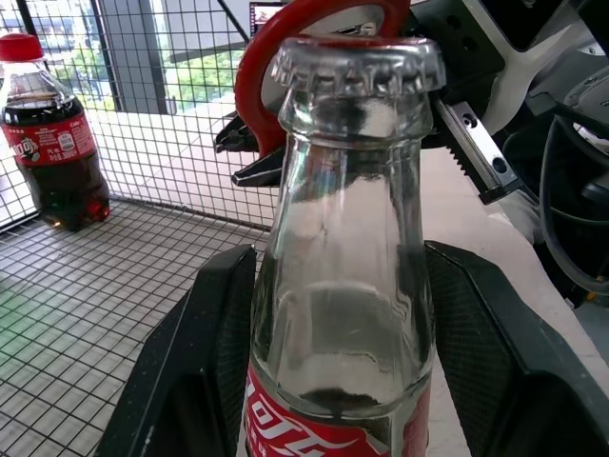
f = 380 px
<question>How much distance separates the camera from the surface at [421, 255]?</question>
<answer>0.080 m.</answer>
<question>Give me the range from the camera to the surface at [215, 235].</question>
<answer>0.323 m.</answer>
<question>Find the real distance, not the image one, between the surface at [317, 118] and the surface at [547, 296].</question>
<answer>0.263 m.</answer>
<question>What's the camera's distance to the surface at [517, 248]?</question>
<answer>0.309 m.</answer>
